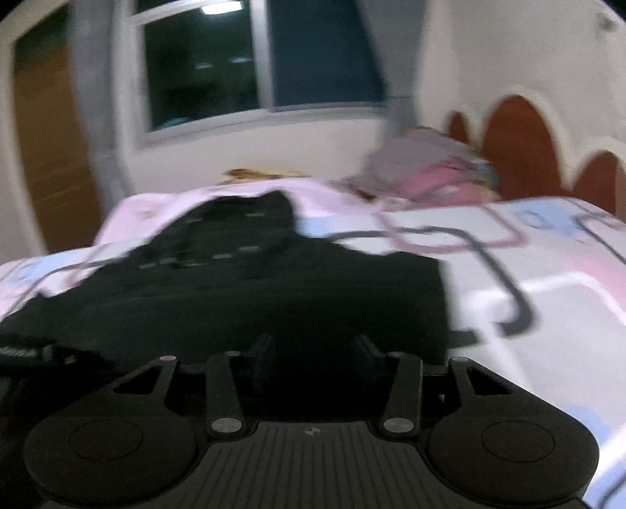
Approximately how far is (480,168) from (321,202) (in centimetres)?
92.1

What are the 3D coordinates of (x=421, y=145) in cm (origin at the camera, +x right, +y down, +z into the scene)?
(54.3, -65.0, 133.1)

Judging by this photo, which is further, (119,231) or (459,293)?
(119,231)

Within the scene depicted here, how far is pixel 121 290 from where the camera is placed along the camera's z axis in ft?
1.005

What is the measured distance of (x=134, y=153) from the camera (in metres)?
1.468

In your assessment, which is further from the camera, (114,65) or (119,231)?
(114,65)

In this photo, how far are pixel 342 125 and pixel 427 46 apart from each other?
31.71 inches

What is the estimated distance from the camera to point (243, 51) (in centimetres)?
133.5

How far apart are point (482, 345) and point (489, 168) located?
4.126 ft

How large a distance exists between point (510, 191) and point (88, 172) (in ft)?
7.991

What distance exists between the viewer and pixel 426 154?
1.250 m

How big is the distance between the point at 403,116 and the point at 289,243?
1599 mm

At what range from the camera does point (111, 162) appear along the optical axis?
1362 millimetres

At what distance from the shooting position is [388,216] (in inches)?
19.17

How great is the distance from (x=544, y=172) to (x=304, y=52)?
1.439 meters

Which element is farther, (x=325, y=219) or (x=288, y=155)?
(x=288, y=155)

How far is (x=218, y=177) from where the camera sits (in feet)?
5.364

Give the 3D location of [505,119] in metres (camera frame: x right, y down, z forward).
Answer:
(0.896, -0.720, 1.024)

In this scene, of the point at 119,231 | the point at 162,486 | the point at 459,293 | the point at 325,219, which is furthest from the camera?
the point at 119,231

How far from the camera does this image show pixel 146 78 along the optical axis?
50.47 inches

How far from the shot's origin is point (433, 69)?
1413 mm

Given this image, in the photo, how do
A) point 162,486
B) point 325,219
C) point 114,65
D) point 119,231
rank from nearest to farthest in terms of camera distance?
point 162,486, point 325,219, point 119,231, point 114,65

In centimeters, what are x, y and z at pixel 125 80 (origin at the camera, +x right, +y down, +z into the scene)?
(-117.9, -118.8, 123.6)
